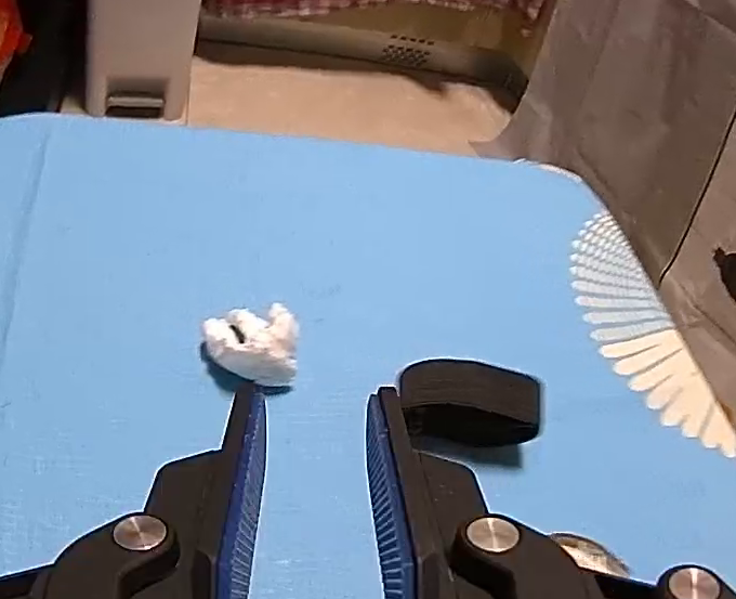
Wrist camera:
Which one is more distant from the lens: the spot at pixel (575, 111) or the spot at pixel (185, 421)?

spot at pixel (575, 111)

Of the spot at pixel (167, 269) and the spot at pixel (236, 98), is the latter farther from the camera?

yes

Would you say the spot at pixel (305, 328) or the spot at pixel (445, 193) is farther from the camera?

spot at pixel (445, 193)

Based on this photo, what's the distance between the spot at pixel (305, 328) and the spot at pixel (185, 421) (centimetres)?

8.4

